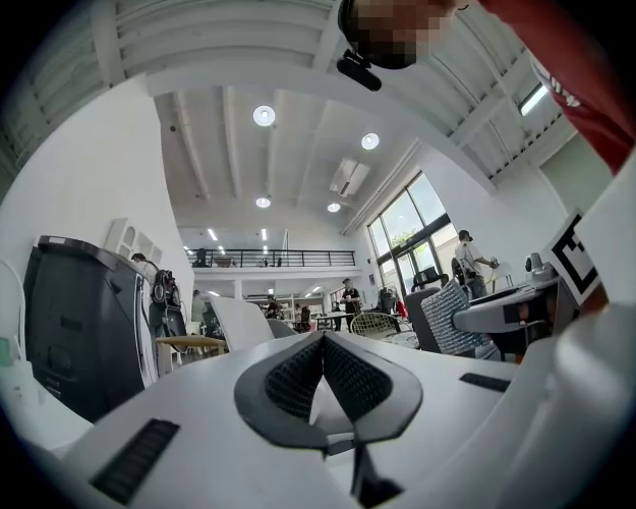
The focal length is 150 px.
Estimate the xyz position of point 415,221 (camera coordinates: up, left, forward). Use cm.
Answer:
(99.3, -290.5, 410.7)

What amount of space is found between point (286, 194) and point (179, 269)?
4.358 m

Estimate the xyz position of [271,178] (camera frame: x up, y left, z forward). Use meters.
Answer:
(2.588, 1.595, 4.862)

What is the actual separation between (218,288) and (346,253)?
5066mm

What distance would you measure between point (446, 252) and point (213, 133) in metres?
7.231

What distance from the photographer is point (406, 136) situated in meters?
3.395

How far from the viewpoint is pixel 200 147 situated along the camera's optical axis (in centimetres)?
349.5

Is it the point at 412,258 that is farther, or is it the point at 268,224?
the point at 268,224

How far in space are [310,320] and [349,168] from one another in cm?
482.5

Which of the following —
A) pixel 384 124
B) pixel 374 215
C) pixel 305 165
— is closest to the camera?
pixel 384 124

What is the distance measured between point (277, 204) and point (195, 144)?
3501mm

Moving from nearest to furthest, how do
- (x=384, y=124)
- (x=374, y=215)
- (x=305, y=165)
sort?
(x=384, y=124) < (x=305, y=165) < (x=374, y=215)

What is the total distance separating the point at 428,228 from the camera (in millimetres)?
3690

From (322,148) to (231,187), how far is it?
3518 mm

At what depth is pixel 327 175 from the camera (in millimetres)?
5023

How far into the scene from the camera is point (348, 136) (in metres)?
3.807

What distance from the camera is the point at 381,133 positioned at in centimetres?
366.8

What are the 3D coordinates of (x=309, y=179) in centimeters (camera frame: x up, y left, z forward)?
(263.9, 29.0, 513.8)

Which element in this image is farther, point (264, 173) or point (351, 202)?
point (351, 202)

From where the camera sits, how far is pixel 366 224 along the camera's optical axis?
589.1 centimetres

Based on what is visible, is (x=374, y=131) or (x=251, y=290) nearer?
(x=374, y=131)

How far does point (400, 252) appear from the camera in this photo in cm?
462.2

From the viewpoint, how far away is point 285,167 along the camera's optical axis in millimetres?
4672
